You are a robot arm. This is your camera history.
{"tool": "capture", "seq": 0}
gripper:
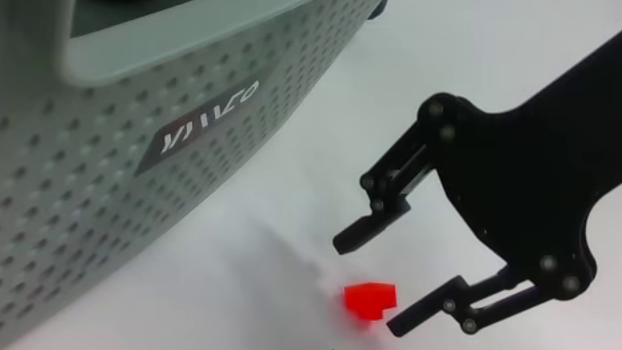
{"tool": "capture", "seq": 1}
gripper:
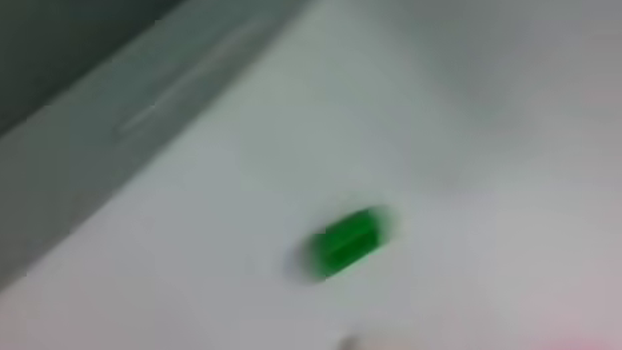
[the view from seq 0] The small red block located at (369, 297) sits 34.0 centimetres from the camera.
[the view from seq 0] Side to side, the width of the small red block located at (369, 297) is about 1.5 centimetres.
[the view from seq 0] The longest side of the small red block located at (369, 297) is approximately 2.1 centimetres.
